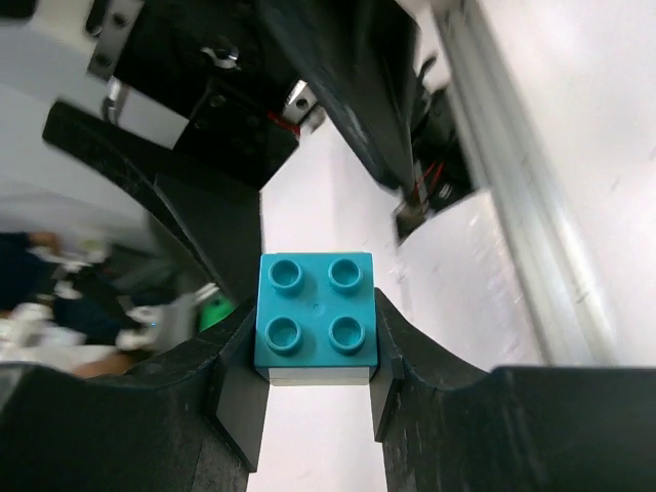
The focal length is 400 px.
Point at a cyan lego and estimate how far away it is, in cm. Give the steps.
Position in the image: (315, 338)
Edges: (258, 319), (375, 317)
Size in the image = √((375 − 258)² + (319 − 317)²) = 117 px
Actual size ≈ 3.3 cm
Distance from the camera = focal length × actual size ÷ size in the image = 400 × 3.3 ÷ 117 = 11.3 cm
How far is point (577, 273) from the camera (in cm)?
37.9
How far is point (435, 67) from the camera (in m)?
0.62
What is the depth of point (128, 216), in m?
2.66
